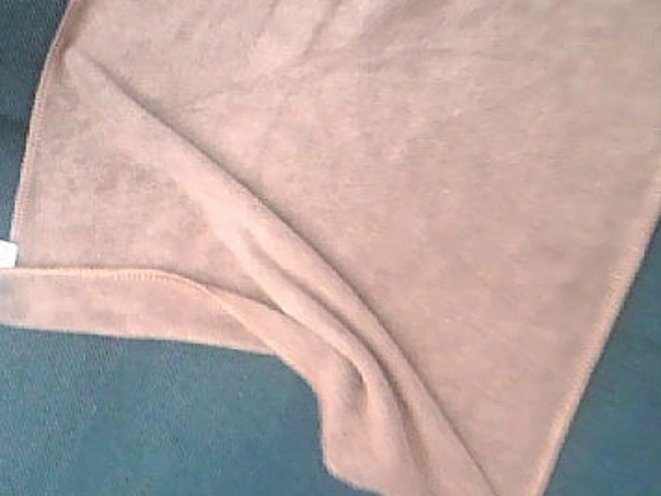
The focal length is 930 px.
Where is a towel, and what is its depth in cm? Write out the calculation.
Pixel: (401, 164)
Endpoints: (60, 31), (628, 289)
Span in pixels = √((628 - 60)² + (289 - 31)²) = 624 px
True span ≈ 33.6 cm
Depth = focal length · true span / span in pixels = 930 · 33.6 / 624 = 50.1 cm
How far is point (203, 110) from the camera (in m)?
0.499
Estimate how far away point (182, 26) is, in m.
0.510
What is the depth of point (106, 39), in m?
0.522
